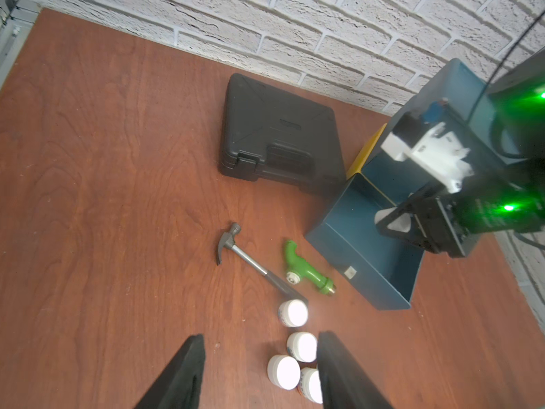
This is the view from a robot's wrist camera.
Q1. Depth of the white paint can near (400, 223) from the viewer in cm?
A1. 33 cm

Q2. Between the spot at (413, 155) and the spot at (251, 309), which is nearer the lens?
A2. the spot at (413, 155)

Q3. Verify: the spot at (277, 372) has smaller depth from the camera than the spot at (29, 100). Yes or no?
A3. yes

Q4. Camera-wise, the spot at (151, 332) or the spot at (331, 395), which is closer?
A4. the spot at (331, 395)

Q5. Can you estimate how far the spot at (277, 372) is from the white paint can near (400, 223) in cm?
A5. 25 cm

